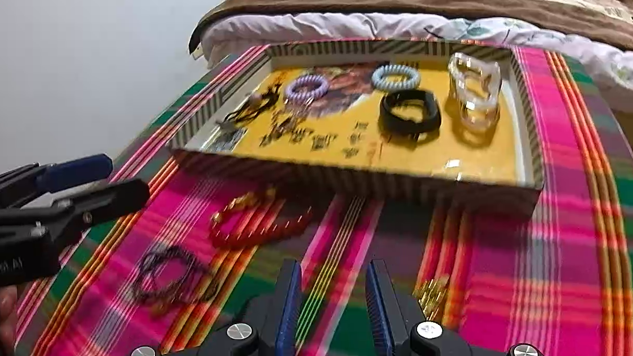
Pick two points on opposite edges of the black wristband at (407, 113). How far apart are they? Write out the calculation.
Actual size ≈ 5.3 cm
Opposite edges: (380, 117), (440, 109)
Size in pixels = √((440 - 380)² + (117 - 109)²) = 61 px
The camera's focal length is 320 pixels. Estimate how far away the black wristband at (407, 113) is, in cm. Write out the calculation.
Depth = focal length · actual size / size in pixels = 320 · 5.3 / 61 = 27.8 cm
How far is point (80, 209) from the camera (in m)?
0.114
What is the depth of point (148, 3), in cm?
116.1
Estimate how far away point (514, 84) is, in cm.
28.8
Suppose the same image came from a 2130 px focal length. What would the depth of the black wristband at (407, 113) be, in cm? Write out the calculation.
Depth = focal length · actual size / size in pixels = 2130 · 5.3 / 61 = 185.1 cm
